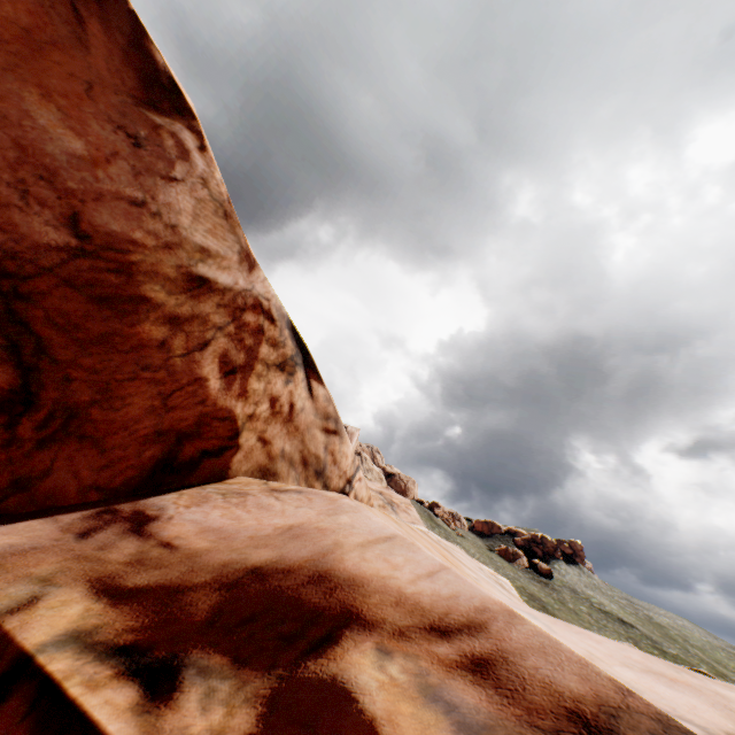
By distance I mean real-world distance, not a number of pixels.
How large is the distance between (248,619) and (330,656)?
789 millimetres

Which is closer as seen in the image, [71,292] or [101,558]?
[101,558]

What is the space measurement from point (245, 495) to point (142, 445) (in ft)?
5.89

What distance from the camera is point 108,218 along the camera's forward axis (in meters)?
5.51

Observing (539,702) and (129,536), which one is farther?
(129,536)

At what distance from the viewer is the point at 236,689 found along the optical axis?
2.18 m

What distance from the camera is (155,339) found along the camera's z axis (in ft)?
18.9

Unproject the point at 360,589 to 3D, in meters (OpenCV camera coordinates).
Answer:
(-0.06, 1.92, 3.18)

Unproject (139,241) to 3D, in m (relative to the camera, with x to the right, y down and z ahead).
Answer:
(-3.55, -1.96, 5.73)

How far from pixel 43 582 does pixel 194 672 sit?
2056mm

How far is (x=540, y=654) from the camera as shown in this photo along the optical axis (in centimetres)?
248

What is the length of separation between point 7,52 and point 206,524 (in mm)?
7732

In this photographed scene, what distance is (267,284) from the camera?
752cm

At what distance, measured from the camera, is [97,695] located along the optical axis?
6.89 ft

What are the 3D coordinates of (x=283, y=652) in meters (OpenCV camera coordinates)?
(-0.56, 1.91, 2.46)

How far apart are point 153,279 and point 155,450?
8.89 feet

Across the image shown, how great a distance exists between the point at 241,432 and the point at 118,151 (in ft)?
16.6

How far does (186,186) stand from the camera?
659cm

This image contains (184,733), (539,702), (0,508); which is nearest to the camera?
(184,733)

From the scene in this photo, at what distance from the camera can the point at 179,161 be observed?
6648 millimetres

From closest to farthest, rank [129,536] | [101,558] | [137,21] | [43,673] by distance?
[43,673] → [101,558] → [129,536] → [137,21]

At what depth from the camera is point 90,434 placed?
5.36 m
